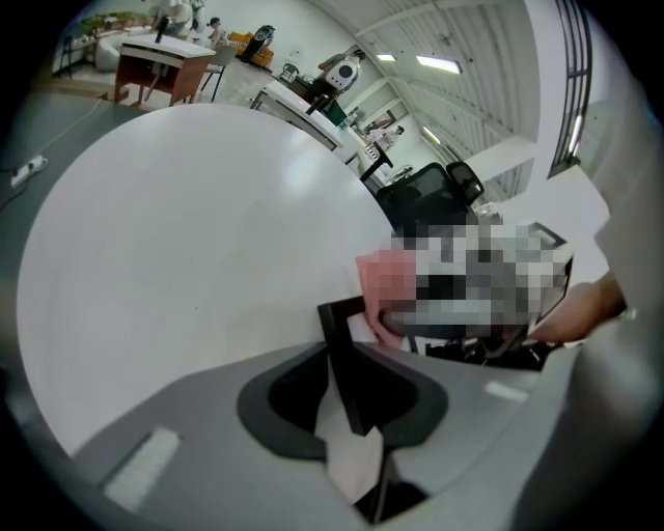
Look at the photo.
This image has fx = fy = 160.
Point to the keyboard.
not in view
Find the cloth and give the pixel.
379,285
